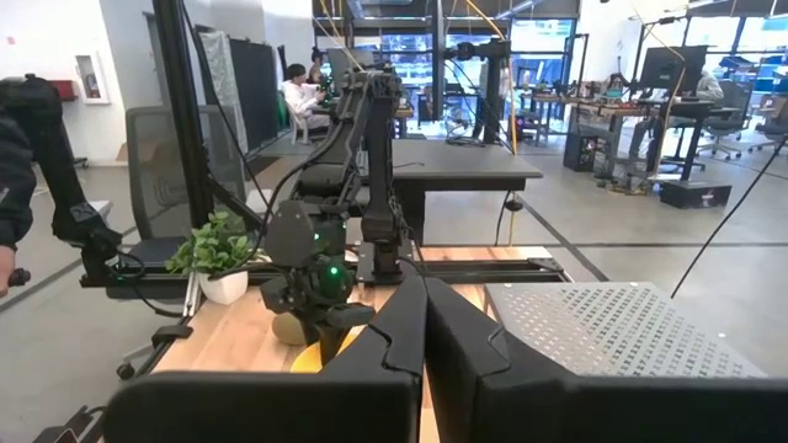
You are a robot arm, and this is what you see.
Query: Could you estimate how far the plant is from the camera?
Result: 728 mm
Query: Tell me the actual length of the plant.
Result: 122 mm
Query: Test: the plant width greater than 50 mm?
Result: yep
